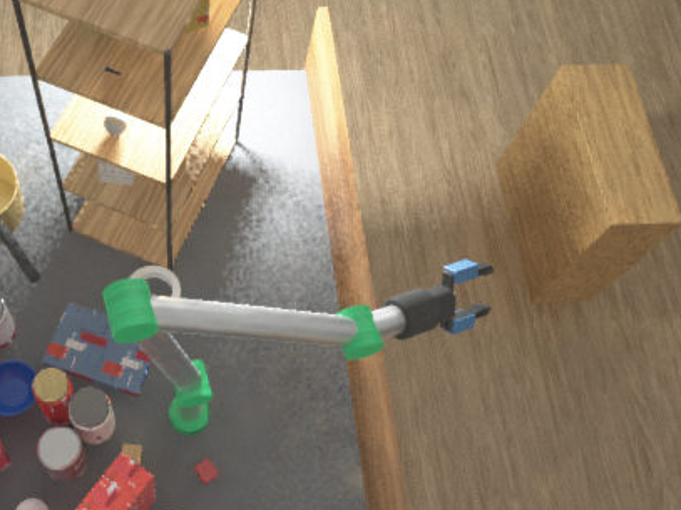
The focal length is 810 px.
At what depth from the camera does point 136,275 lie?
153.8 cm

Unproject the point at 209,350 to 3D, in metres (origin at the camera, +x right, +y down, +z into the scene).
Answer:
(-0.248, 0.182, 1.524)

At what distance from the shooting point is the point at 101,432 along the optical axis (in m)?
1.341

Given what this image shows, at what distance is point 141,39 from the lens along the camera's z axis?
1016 mm

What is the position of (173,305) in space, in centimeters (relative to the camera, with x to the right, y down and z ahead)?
(-20.3, 6.1, 96.5)

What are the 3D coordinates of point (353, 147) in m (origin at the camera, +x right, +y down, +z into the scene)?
(0.042, -0.373, 2.880)

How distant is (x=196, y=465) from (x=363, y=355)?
0.441m

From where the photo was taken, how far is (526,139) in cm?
272.4

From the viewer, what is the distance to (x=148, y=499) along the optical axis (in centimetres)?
129.6

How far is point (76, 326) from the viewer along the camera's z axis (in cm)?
147.1

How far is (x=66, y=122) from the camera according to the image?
4.297ft

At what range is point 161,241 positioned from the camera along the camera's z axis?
1.595m

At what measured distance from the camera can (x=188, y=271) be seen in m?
1.589
